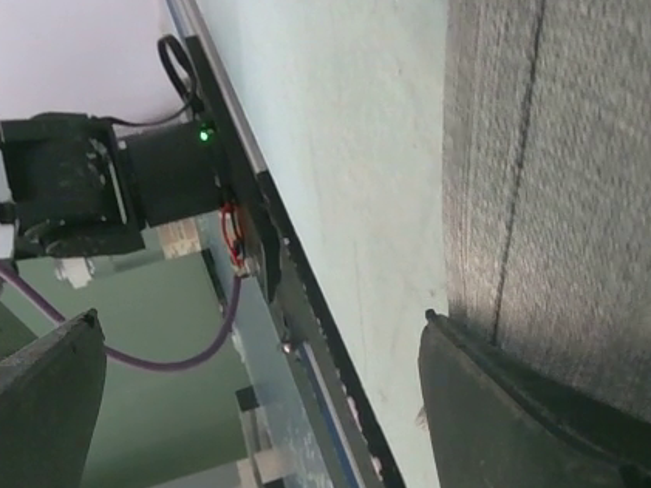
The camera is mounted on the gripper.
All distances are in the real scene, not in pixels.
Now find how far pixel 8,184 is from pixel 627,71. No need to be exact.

36 cm

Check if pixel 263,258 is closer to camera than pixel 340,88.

no

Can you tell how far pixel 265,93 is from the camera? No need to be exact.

31 cm

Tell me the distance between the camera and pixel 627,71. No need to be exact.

9 cm

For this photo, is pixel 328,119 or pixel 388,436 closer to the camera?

pixel 328,119

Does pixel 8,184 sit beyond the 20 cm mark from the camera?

yes

